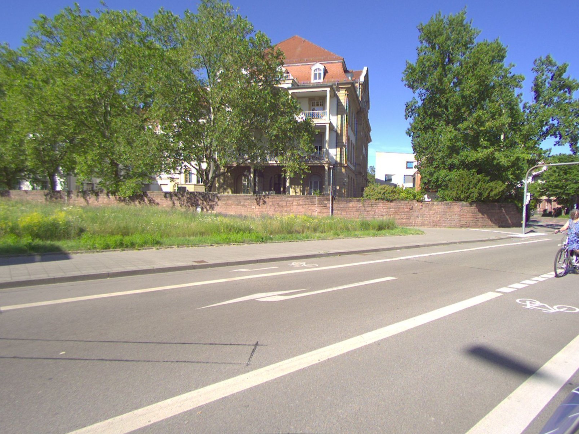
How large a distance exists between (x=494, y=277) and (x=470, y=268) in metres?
1.53

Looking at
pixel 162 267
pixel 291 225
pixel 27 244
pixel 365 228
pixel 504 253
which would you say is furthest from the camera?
pixel 365 228

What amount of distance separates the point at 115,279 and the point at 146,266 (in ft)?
3.31

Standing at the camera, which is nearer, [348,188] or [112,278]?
[112,278]

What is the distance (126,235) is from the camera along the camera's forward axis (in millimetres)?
12699

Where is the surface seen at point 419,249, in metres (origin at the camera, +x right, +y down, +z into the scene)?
(5.44, 1.30, 14.86)

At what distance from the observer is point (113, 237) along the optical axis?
1102 centimetres

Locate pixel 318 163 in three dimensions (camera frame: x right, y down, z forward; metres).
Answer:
(3.26, -5.77, 39.82)

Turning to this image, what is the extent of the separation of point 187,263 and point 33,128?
30.5 meters

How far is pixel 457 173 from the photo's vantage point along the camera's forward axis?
32758mm

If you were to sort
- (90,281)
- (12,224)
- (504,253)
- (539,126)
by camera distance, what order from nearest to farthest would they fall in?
(90,281)
(12,224)
(504,253)
(539,126)

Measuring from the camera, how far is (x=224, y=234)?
13.6 m

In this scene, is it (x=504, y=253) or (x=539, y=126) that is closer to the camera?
(x=504, y=253)

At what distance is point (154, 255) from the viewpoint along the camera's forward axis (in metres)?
10.2

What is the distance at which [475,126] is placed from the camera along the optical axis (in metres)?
31.5

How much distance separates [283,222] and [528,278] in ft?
37.0

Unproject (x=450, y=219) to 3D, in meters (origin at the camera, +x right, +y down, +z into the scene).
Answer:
(14.10, 0.19, 31.16)

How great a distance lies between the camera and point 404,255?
503 inches

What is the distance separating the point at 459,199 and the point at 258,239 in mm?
25440

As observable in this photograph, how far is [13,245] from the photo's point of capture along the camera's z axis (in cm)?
964

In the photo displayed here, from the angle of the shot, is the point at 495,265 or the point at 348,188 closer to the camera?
the point at 495,265

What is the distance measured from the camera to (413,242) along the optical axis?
1633 cm

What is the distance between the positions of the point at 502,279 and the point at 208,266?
7.22 metres
